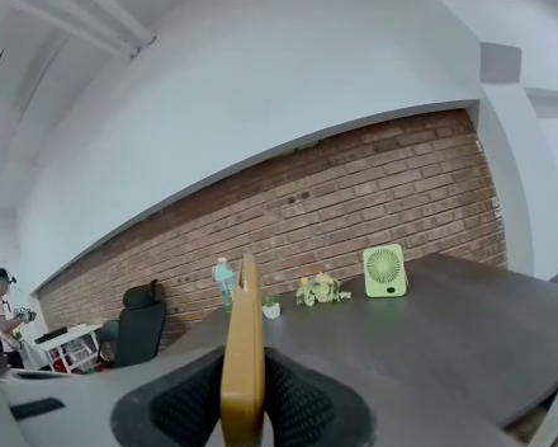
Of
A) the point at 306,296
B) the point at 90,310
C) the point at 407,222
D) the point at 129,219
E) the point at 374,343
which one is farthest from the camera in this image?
the point at 90,310

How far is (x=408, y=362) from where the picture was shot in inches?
10.40

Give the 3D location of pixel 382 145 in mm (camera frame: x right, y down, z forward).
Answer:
(516, -397, 911)

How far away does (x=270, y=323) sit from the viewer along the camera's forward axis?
2.051 ft

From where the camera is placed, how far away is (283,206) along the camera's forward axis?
982 mm

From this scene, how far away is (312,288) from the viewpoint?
0.72 metres

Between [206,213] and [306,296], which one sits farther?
[206,213]

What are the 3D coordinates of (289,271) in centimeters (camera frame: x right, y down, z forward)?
(5.8, 24.1, 95.9)

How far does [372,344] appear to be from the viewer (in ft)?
1.17

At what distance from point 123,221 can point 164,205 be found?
13.42 inches

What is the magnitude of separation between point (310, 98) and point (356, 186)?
1.509 ft

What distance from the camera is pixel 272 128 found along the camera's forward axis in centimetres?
86.5

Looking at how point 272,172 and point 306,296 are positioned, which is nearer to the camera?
point 306,296

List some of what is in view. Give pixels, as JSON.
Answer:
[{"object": "calculator", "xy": [242, 344]}]

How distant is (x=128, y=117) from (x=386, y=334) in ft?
5.75

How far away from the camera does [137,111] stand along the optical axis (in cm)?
102.0

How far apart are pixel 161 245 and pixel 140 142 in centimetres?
68.6

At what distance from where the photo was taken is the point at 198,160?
3.035 feet
